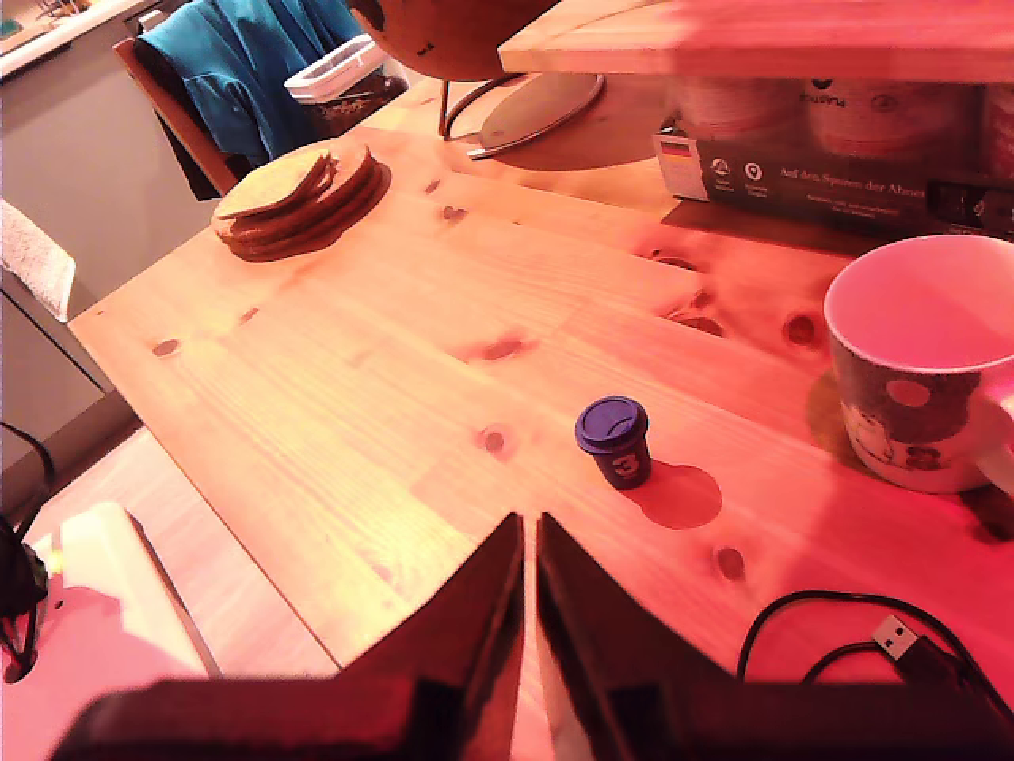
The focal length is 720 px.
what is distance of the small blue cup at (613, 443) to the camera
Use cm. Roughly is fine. Its depth is about 35 cm.
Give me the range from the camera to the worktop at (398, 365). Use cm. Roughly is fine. Roughly 53 cm.
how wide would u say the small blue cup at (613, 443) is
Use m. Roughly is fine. It measures about 0.03 m.
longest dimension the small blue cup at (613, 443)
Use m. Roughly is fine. around 0.05 m
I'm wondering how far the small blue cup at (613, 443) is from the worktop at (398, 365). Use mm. Approximately 231 mm.
